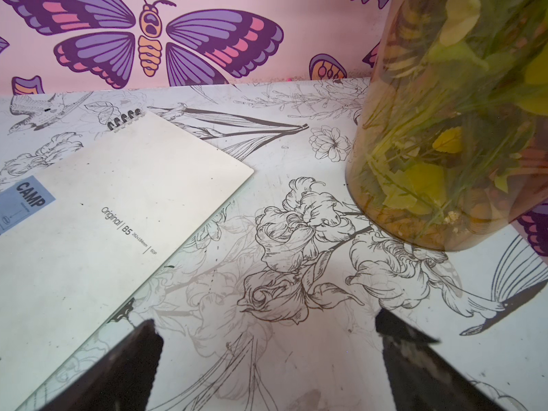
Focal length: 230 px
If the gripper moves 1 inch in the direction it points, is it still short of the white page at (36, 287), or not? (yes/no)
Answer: Yes.
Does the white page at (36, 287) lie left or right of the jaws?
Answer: Hmm, left.
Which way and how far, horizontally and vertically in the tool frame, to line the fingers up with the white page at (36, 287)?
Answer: It's 7.1 inches to the left and 1.8 inches down in the gripper's frame.
